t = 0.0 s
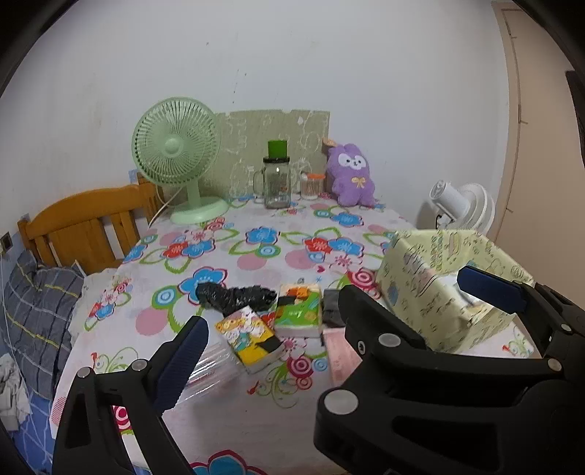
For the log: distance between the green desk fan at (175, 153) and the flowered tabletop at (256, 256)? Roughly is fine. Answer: They're about 29 centimeters apart.
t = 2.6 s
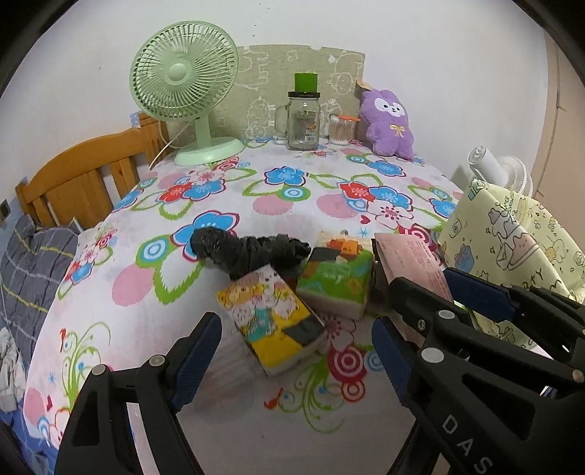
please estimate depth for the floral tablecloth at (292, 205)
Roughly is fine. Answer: 29 centimeters or so.
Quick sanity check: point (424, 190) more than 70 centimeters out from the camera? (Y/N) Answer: N
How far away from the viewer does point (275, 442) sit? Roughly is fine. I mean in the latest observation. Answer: Maybe 10 centimeters.
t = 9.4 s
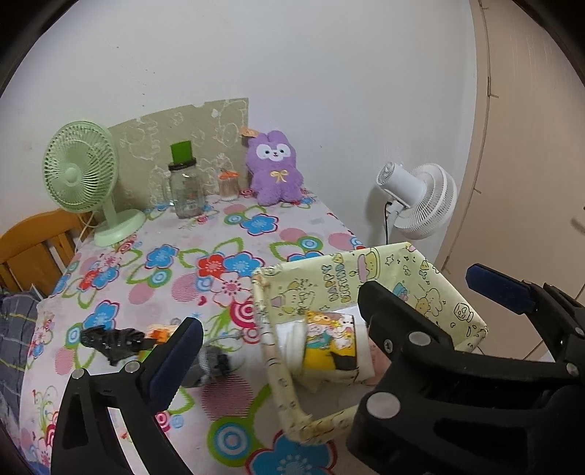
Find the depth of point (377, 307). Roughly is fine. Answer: 9 centimeters, roughly.
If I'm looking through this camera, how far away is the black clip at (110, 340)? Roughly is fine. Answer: About 20 centimeters from the camera.
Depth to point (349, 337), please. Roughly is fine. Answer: Approximately 20 centimeters.
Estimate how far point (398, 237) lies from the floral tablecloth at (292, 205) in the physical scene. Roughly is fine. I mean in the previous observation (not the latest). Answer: It comes to 17 centimeters.
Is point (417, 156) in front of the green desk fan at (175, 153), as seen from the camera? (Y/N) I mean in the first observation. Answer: N
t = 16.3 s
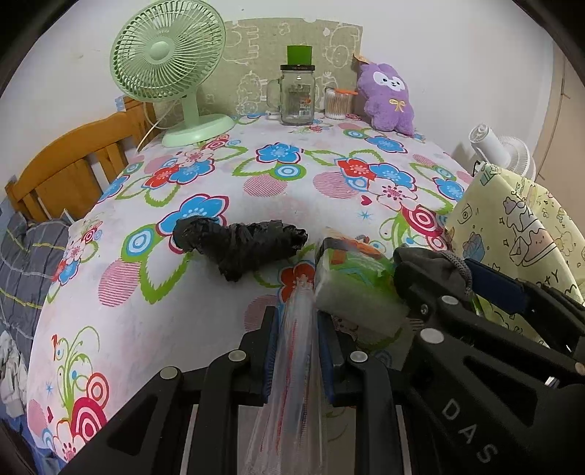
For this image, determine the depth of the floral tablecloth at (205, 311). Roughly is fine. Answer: 16 centimeters, roughly.
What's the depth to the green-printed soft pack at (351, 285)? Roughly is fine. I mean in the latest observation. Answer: It's 10 centimeters away.
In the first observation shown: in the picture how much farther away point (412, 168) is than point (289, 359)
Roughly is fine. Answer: 52 centimeters.
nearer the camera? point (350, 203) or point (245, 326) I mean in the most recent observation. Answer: Point (245, 326) is nearer the lens.
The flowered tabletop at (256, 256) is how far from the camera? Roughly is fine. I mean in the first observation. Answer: 41 centimeters, roughly.
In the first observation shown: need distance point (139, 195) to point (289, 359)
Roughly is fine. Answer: Best guess: 69 centimeters.
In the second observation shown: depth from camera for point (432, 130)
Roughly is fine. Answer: It's 57 centimeters away.
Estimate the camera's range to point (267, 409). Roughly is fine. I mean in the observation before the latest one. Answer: Looks like 19 centimeters.
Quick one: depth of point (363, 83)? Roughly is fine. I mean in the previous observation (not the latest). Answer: Roughly 55 centimeters from the viewpoint.
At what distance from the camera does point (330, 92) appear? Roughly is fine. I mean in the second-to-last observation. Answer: 56 centimeters from the camera.
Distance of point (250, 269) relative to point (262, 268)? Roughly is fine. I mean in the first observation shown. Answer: Estimated: 2 centimeters.
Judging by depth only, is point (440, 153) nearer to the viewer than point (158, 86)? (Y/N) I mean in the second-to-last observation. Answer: N
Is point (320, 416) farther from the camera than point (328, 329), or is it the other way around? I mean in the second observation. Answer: That's point (328, 329).
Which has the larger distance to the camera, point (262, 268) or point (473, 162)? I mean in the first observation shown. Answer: The more distant is point (473, 162).
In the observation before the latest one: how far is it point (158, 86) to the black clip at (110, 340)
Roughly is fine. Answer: They're about 61 centimeters apart.
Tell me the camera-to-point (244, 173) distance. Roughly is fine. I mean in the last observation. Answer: I'd estimate 28 centimeters.
